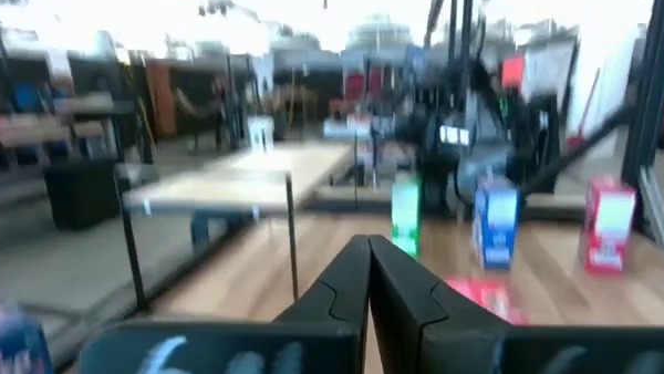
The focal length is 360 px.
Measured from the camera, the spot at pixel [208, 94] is four hundred forty-one centimetres away.
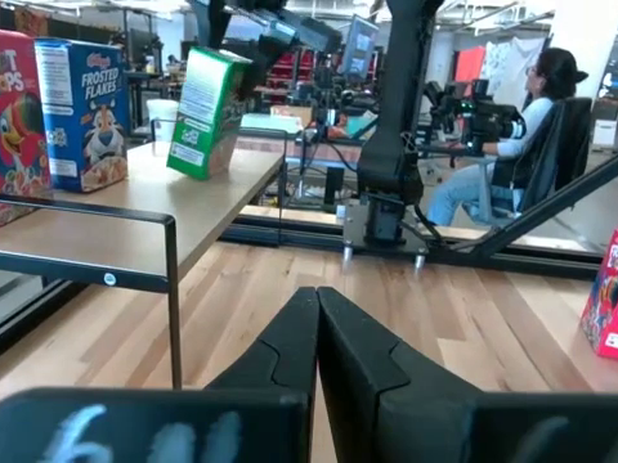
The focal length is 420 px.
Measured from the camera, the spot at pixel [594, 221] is three hundred seventeen centimetres away.
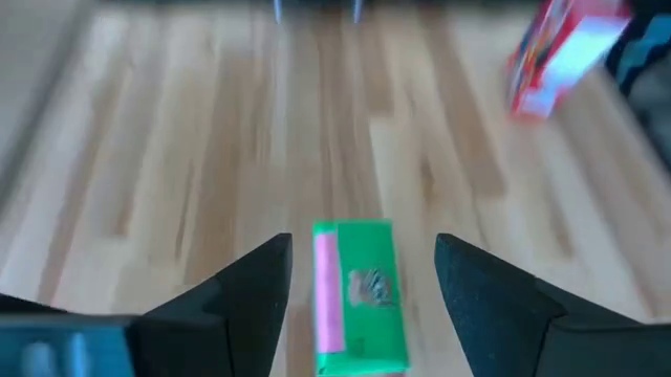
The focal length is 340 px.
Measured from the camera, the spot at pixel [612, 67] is forty-five centimetres away.
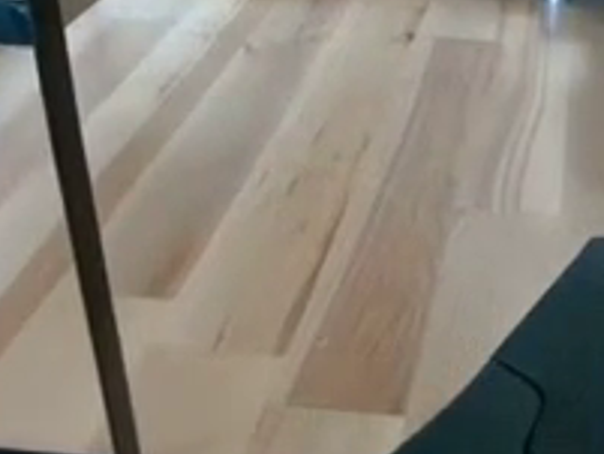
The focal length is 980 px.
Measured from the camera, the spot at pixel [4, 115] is fifty centimetres away.
